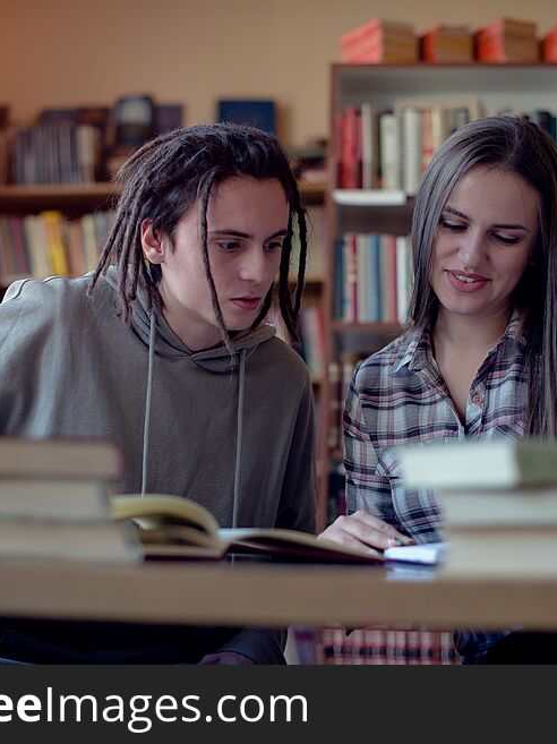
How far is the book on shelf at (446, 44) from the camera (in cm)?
285.7
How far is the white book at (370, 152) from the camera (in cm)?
283.4
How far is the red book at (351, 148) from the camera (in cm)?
284.0
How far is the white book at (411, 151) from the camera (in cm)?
282.7
